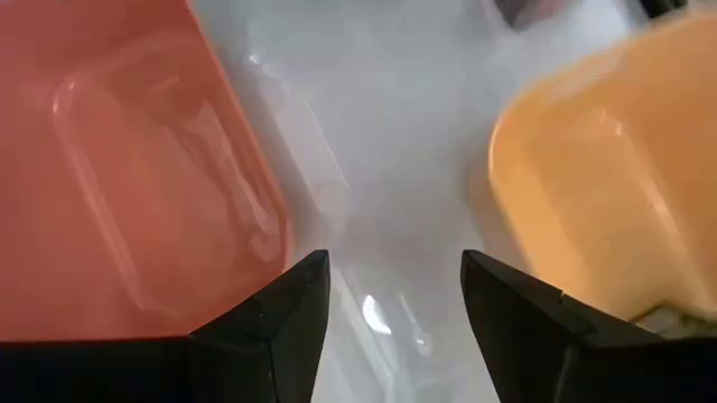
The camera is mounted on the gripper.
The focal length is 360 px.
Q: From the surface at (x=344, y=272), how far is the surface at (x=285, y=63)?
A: 0.196 m
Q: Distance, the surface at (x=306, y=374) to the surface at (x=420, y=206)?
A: 0.249 m
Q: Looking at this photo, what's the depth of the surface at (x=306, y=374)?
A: 0.081 m
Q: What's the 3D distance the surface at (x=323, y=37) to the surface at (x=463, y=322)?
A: 0.283 m
